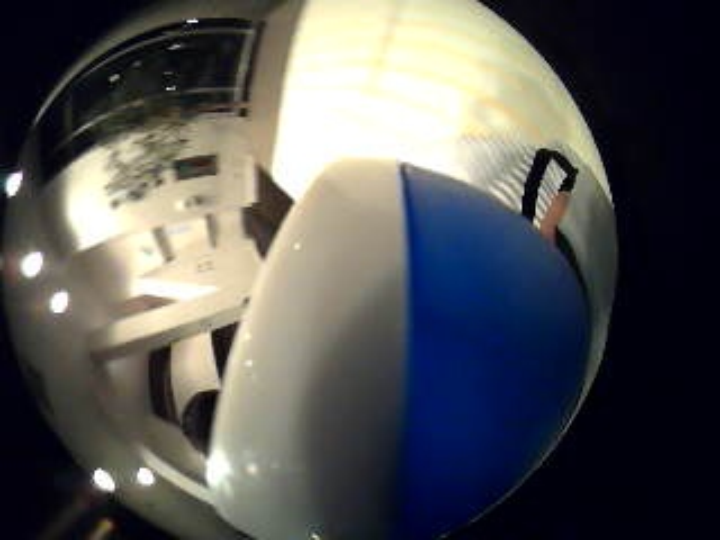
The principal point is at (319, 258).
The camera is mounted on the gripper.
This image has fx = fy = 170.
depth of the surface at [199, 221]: 109 inches
